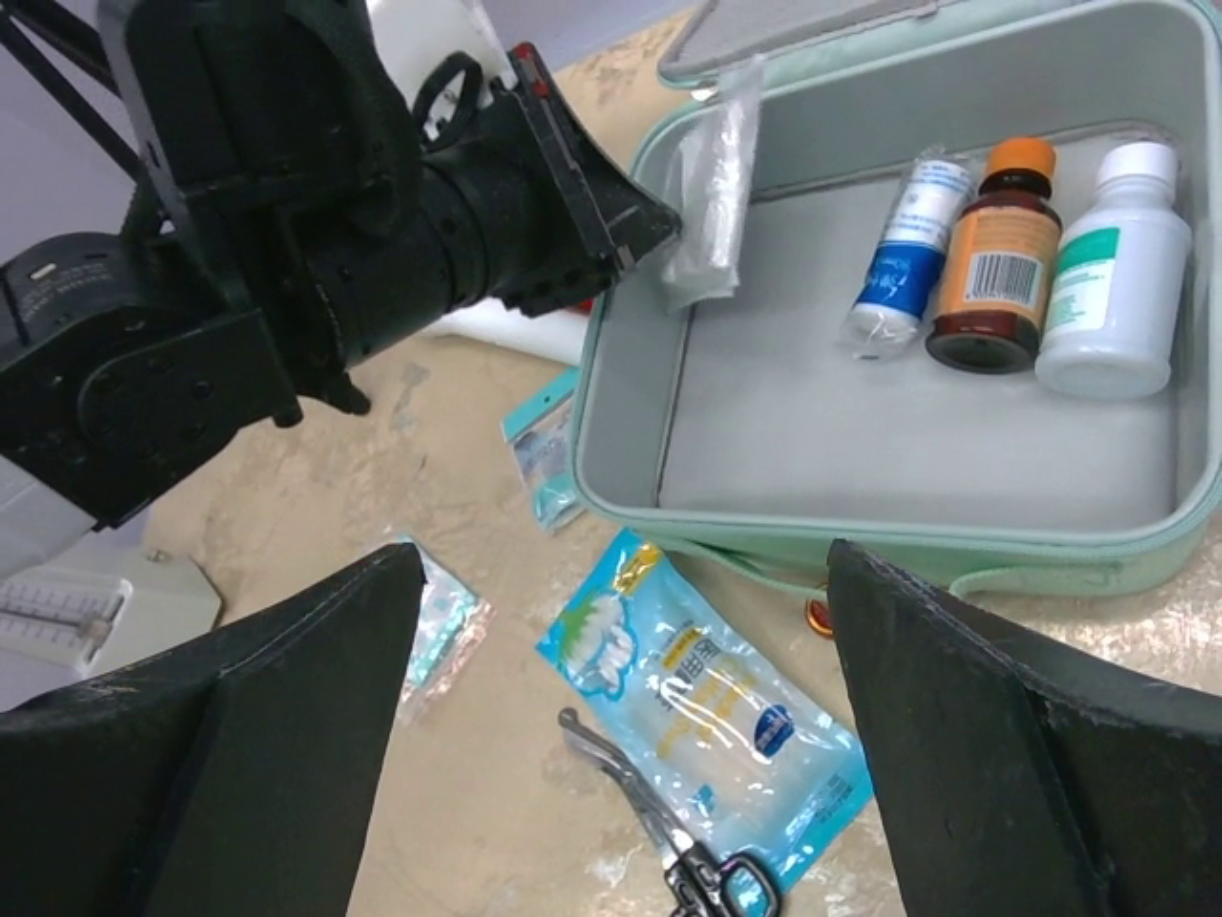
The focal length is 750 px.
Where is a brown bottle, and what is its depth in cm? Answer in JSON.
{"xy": [993, 277], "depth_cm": 30.9}
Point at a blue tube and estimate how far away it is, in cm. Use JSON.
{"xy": [911, 251], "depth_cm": 34.7}
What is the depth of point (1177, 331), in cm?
29.8
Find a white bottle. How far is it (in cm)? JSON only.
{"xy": [1106, 268], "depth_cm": 28.6}
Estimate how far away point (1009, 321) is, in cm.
30.4
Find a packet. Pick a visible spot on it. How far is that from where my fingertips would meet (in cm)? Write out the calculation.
Where the fingertips would meet: pixel (619, 560), depth ≈ 14.9 cm
Packet: pixel (711, 182), depth ≈ 34.3 cm
Ahead = object depth - fingertip depth = 34.3 - 14.9 = 19.4 cm
Right of the fingertips ≈ 4.0 cm
Down from the fingertips ≈ -14.9 cm
Distance = √(ahead² + right² + down²) = √(19.4² + 4.0² + (-14.9)²) = 24.8 cm
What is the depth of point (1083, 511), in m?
0.30
